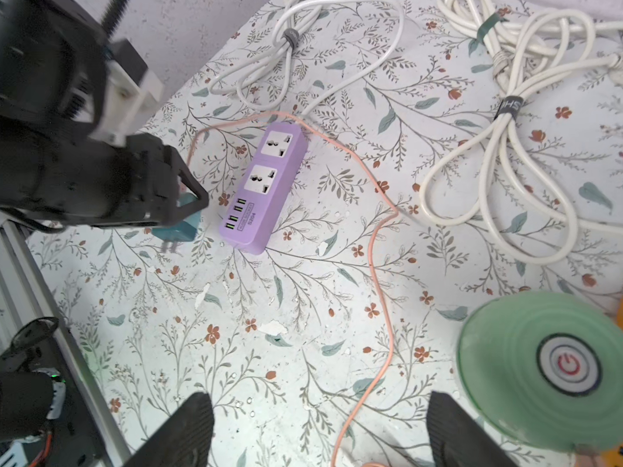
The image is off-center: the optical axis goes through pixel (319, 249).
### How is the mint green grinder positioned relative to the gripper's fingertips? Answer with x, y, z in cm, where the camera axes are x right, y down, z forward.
[12.3, 0.8, 6.2]

